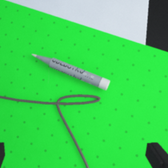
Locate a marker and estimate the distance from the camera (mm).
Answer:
(75, 72), 341 mm

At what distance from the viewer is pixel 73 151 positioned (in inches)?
13.18

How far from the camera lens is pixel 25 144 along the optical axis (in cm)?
34.2

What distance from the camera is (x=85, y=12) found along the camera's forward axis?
37.8 cm

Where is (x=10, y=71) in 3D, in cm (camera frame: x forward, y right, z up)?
(36.8, -12.9, 2.1)

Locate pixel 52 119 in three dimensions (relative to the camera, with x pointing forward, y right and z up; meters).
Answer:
(0.346, -0.051, -0.056)

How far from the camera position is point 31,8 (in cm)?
38.9

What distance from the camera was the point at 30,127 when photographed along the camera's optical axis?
346 millimetres

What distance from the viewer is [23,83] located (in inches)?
14.23

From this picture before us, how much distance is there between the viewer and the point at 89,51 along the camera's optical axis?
1.192 ft

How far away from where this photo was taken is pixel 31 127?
34.6cm
